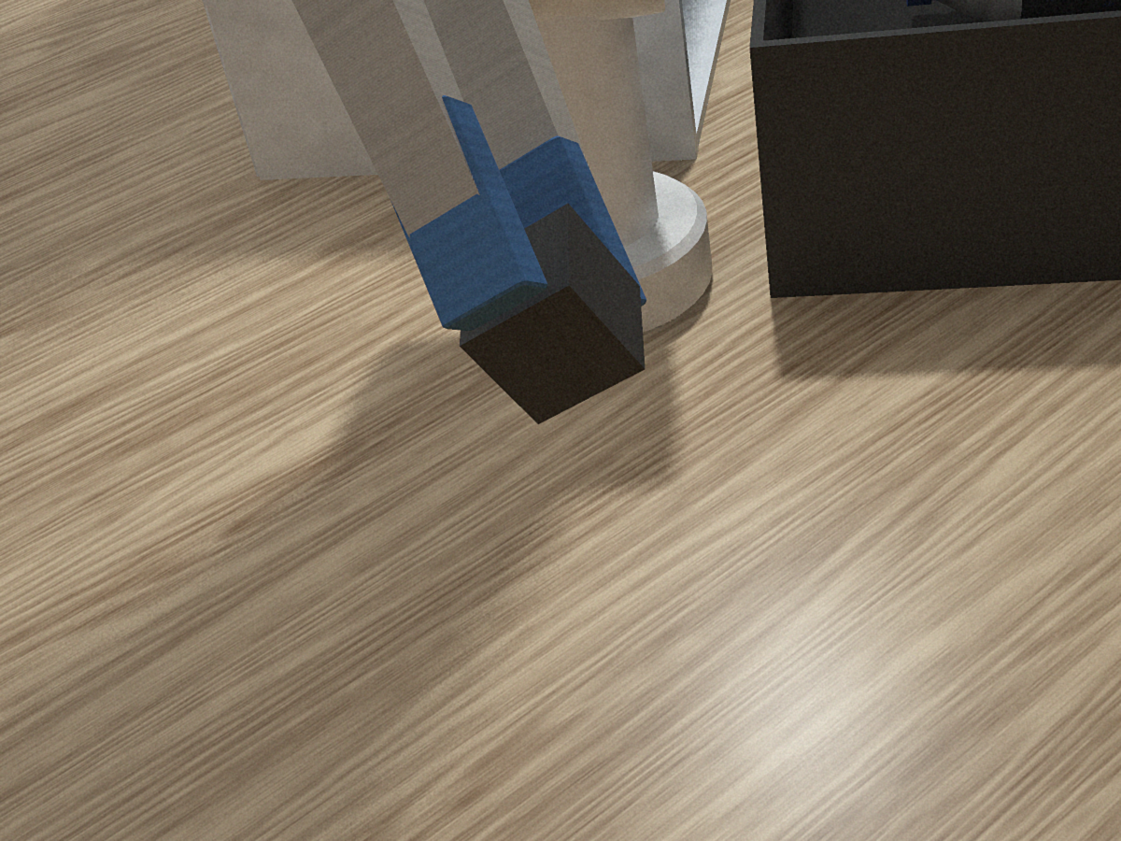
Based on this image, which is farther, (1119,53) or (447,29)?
(1119,53)

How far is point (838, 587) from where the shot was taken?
1.754 feet

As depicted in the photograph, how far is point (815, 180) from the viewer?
2.100 feet

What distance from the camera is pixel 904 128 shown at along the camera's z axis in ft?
2.03

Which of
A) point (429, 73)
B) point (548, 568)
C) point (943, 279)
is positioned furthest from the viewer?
point (943, 279)

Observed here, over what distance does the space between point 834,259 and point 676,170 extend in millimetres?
146

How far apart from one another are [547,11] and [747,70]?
0.29 m

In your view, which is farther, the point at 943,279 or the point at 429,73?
the point at 943,279

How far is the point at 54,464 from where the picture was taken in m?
0.66

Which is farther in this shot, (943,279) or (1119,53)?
(943,279)

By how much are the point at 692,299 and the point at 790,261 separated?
0.05 m

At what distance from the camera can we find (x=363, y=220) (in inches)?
31.14

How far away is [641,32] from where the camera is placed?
74.9 centimetres

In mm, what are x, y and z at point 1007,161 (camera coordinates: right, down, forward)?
(182, -105, 623)

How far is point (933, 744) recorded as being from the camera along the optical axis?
476mm

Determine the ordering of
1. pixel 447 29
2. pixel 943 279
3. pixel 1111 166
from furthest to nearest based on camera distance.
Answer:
1. pixel 943 279
2. pixel 1111 166
3. pixel 447 29

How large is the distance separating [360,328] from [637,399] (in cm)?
15.0

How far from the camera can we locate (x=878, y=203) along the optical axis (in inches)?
25.30

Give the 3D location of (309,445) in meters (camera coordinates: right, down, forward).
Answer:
(-0.106, 0.010, 0.647)

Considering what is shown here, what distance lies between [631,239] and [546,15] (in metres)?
0.11

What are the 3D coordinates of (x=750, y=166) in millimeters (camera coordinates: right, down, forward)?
(96, -128, 774)

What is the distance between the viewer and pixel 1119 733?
468 mm

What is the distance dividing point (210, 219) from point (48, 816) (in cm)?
39.2
